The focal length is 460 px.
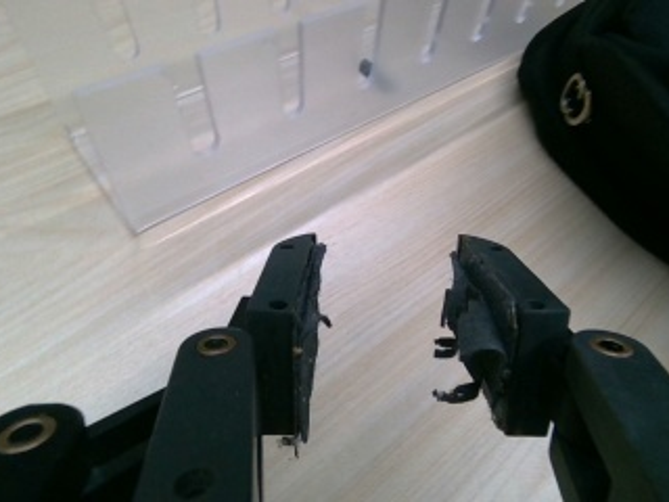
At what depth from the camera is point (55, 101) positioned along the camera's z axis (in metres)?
0.193

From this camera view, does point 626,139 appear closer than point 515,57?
Yes

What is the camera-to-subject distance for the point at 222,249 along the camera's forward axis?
0.610 ft

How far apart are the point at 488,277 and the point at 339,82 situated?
134 millimetres

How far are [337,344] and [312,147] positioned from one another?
9.8 cm

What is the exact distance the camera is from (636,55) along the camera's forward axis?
0.602 feet

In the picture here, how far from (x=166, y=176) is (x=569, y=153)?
193 millimetres

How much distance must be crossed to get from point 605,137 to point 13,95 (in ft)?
0.926

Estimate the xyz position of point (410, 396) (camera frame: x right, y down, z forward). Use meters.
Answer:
(0.027, 0.052, 0.161)

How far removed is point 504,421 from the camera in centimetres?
8.0

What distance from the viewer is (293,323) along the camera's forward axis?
0.076m

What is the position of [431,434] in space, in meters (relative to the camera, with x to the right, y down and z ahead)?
(0.033, 0.063, 0.154)

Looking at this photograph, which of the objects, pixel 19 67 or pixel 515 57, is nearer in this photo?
pixel 19 67

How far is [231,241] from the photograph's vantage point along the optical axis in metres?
0.189

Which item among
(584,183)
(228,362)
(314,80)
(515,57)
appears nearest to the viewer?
(228,362)

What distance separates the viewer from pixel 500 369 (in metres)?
0.080

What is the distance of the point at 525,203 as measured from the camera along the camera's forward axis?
217 millimetres

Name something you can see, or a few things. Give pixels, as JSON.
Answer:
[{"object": "clear rack", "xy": [220, 116]}]
